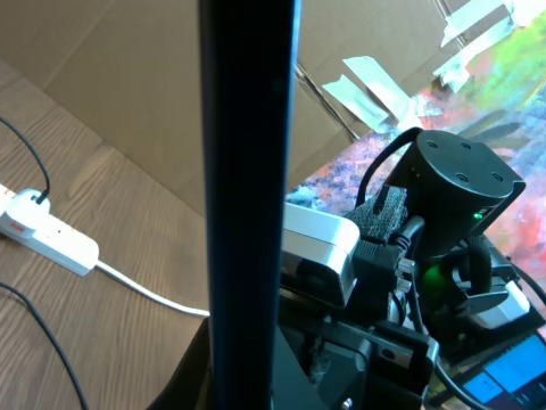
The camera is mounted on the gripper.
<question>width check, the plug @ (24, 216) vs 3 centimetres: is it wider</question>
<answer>yep</answer>
